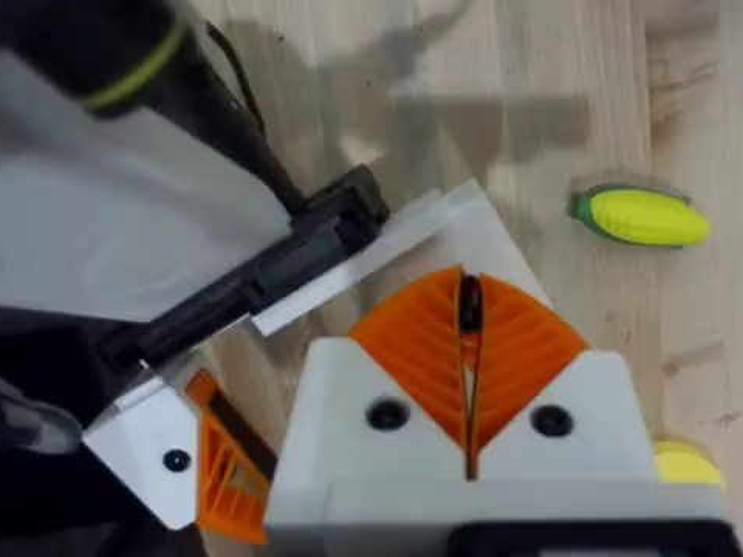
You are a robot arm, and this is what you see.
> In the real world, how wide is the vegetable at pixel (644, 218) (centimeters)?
4 cm
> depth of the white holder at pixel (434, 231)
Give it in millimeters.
185 mm
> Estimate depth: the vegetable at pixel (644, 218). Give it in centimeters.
35 cm
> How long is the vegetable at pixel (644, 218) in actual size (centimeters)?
9 cm
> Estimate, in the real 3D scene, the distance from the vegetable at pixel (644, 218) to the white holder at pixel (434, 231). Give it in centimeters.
21 cm
